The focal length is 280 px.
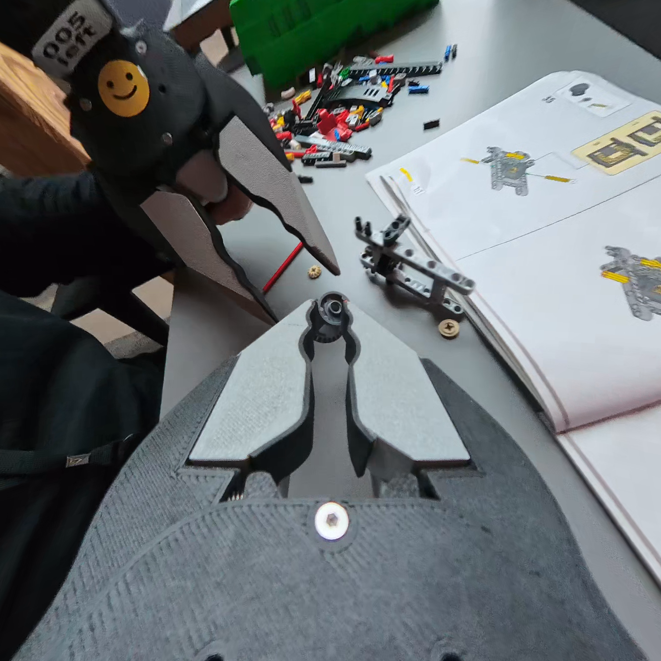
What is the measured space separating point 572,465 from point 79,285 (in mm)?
563

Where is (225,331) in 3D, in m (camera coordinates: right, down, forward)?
(-0.099, 0.001, 0.262)

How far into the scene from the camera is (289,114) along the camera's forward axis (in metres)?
0.37

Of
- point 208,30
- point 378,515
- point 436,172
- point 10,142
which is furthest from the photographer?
point 10,142

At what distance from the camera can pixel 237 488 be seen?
0.06 meters

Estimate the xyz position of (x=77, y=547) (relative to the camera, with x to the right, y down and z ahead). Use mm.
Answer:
(-194, 167, 213)

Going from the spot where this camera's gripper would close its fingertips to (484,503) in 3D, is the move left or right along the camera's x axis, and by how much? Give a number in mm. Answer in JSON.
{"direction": "right", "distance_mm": 32}

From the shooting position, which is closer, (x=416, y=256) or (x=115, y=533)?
(x=115, y=533)

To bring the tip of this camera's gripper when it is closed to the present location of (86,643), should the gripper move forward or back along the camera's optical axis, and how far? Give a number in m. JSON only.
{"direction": "back", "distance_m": 0.115}

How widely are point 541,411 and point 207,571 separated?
6.95 inches

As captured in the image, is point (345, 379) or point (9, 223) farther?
point (9, 223)

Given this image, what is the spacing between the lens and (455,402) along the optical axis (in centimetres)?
7.9

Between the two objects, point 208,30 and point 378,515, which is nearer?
point 378,515

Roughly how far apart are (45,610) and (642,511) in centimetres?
36.3

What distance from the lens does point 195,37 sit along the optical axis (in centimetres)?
50.1

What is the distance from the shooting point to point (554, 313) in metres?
0.16

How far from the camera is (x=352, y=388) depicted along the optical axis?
8.4 centimetres

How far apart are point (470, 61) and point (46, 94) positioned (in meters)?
0.93

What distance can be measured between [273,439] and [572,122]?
0.33 metres

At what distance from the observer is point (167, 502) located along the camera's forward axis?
2.20 inches

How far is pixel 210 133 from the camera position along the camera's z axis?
15.4 centimetres

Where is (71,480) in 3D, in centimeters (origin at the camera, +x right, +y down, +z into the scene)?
(-20.8, 12.0, 22.2)

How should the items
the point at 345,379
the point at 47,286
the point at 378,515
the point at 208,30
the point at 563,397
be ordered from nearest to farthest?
the point at 378,515 → the point at 563,397 → the point at 345,379 → the point at 47,286 → the point at 208,30

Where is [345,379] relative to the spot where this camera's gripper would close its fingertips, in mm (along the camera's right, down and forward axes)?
(11, 50, 49)

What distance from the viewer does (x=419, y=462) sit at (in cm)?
6.4

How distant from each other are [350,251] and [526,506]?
0.735 feet

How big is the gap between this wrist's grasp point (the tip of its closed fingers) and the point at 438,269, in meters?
0.07
